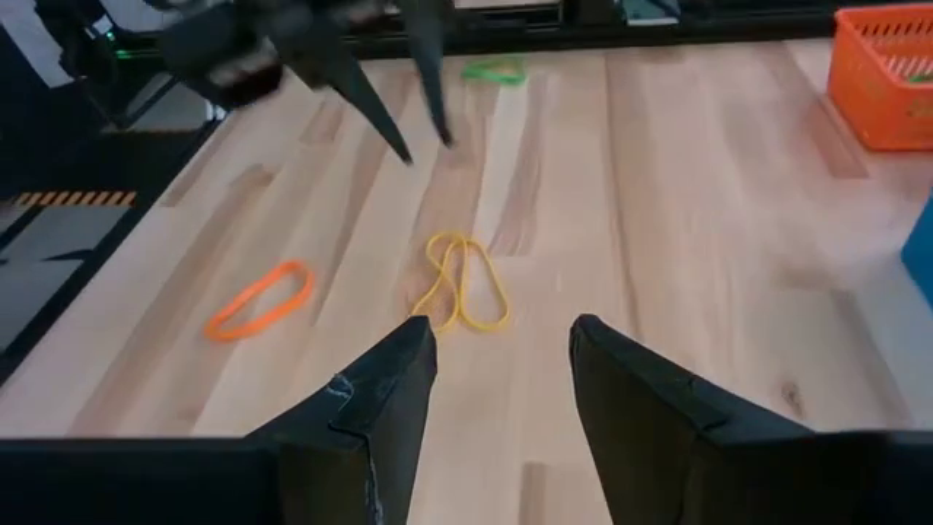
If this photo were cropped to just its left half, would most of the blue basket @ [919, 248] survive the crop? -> no
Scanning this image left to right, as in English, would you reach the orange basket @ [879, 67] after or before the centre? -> after
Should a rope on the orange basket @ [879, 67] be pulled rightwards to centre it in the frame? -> no
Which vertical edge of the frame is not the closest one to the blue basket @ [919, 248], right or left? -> left
